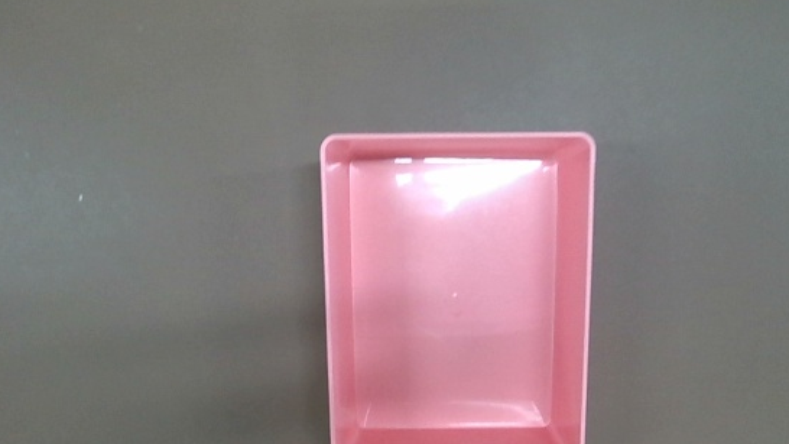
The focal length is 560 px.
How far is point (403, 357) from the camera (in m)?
0.619
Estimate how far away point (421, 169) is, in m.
0.587
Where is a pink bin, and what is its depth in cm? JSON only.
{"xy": [458, 235], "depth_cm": 59.7}
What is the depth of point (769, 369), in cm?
61.7
